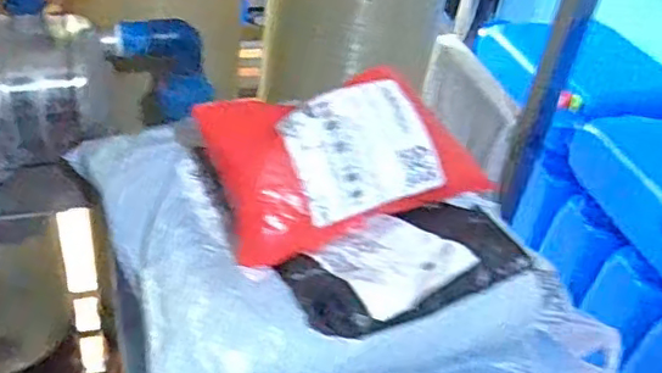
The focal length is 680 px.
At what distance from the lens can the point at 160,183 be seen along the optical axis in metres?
0.576

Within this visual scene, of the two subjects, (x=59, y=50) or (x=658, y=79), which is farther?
(x=658, y=79)

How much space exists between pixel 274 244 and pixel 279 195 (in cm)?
3.5

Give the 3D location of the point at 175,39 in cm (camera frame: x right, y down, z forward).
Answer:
(-17.3, -16.3, 73.5)

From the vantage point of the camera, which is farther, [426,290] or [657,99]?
[657,99]

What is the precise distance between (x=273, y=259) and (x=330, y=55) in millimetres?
522

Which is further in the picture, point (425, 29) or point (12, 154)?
point (425, 29)

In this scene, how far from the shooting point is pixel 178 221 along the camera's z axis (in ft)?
1.835

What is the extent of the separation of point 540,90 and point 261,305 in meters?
0.582

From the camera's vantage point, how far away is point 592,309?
1753 millimetres

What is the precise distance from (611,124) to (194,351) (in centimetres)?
147.0

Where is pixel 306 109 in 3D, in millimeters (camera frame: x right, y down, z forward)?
(-20, -59, 517)

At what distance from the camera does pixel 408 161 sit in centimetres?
54.1

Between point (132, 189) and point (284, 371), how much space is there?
0.713 ft

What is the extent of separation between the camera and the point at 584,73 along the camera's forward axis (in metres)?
1.775

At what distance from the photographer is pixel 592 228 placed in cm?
171.0

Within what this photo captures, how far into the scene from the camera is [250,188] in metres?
0.495

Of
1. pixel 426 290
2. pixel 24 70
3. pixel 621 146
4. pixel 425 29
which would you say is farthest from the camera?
pixel 621 146

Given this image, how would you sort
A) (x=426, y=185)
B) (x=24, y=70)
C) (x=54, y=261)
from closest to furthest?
(x=426, y=185), (x=24, y=70), (x=54, y=261)

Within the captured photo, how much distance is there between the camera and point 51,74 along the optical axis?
2.151ft

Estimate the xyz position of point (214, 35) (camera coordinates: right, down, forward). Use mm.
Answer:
(-170, -220, 972)

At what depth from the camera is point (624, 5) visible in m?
1.975

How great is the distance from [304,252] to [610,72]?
151.2 centimetres
